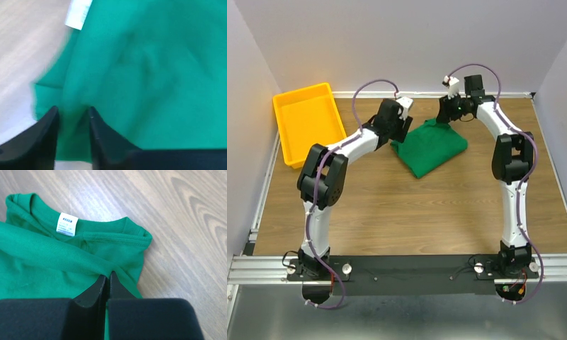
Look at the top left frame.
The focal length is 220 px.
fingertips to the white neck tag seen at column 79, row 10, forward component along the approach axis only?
0.102 metres.
